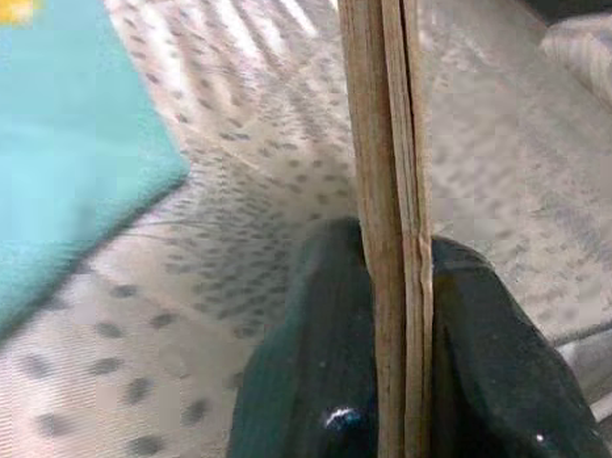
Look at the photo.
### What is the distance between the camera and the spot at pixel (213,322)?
Maybe 18.2cm.

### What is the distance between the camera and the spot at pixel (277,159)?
Maybe 27.4cm.

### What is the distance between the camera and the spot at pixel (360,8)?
Maybe 7.4cm.

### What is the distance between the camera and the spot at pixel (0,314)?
Maybe 14.4cm.

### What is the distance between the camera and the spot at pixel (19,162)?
Maybe 17.9cm.

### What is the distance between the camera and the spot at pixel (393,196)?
Maybe 7.1cm.

